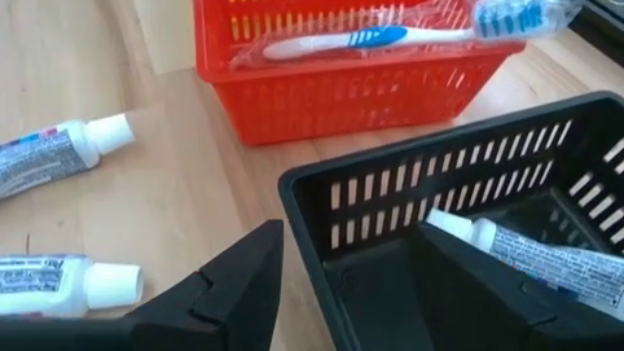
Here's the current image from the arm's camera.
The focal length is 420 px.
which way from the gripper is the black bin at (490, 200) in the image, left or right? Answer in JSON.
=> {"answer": "right"}
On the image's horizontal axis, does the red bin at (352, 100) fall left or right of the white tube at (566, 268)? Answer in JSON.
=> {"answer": "left"}
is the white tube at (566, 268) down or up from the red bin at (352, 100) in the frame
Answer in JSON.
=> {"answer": "down"}
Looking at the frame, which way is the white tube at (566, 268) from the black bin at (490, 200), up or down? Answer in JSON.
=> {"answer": "down"}
